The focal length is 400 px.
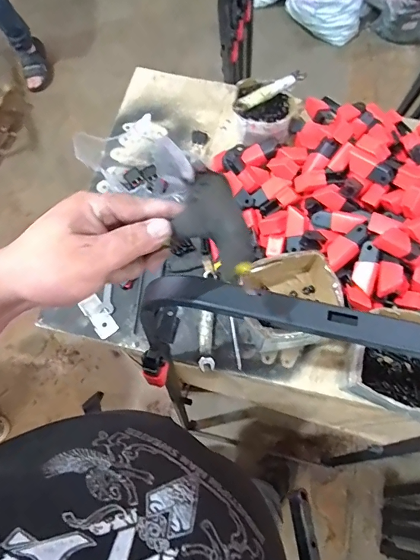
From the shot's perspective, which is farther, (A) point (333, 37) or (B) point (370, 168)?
(A) point (333, 37)

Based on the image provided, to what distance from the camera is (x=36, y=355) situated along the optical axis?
1454mm

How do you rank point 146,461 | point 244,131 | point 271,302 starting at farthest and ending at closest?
point 244,131
point 271,302
point 146,461

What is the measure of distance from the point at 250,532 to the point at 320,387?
1.247ft

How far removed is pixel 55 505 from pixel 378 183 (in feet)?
2.227

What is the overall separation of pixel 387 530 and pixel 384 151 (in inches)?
45.63

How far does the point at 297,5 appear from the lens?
6.702 ft

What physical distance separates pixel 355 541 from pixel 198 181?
1.418 meters

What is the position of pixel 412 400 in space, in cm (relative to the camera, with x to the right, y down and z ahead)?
(31.9, 19.0, 62.3)

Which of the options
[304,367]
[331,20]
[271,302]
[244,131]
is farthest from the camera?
[331,20]

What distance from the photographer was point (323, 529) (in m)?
1.284

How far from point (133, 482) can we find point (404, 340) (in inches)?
10.45

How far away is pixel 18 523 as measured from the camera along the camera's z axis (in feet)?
0.743

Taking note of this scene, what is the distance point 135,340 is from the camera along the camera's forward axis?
0.681 meters

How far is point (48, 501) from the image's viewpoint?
0.818 ft

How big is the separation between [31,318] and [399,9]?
2.344m

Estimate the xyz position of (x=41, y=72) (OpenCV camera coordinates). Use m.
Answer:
(-0.848, -1.045, 1.992)

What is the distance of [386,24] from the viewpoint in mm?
2124

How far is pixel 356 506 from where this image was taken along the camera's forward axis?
1.325 meters

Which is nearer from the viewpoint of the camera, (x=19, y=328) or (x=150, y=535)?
(x=150, y=535)

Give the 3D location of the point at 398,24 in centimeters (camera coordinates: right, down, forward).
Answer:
(98.9, -134.4, 208.1)

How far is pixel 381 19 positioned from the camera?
7.188 feet

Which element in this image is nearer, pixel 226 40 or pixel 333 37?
pixel 226 40
